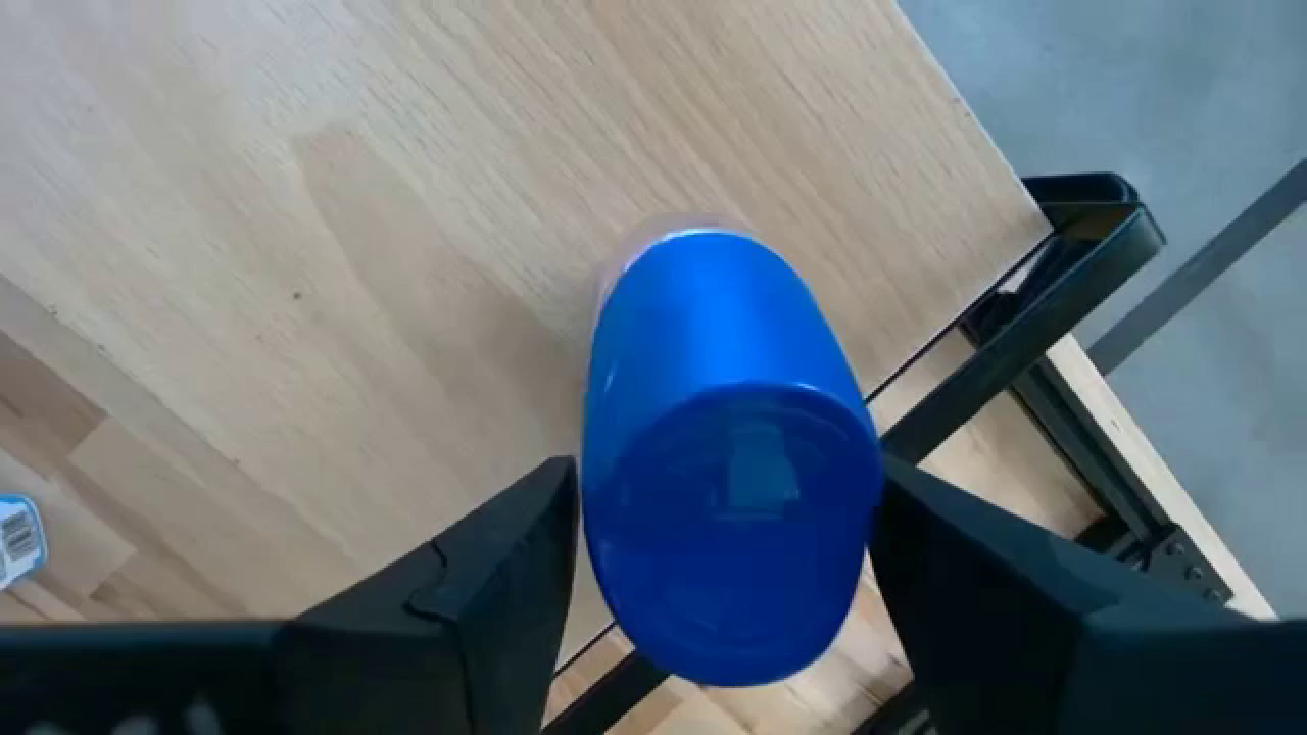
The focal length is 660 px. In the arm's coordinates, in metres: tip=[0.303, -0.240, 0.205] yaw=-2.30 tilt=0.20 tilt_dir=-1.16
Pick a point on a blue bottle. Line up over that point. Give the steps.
Blue bottle: at (728, 480)
Where the gripper would land: (729, 481)
Error right in the image ≈ -0.004 m
Error up in the image ≈ 0.009 m
Image right, in the arm's axes = (cos(yaw), sin(yaw)) = (cos(-2.30), sin(-2.30)) = (-0.666, -0.746)
Image up, in the arm's axes = (-sin(yaw), cos(yaw)) = (0.746, -0.666)
Move = error right * image right + error up * image up = -0.004 * (-0.666, -0.746) + 0.009 * (0.746, -0.666) = (0.009, -0.003) m
Target = tip + move = (0.303, -0.240) + (0.009, -0.003) = (0.312, -0.243) m
Distance to move = sqrt(0.009^2 + (-0.003)^2) = 0.009 m
Lined up to begin with (within 0.02 m)? 0.009 < 0.02, so yes
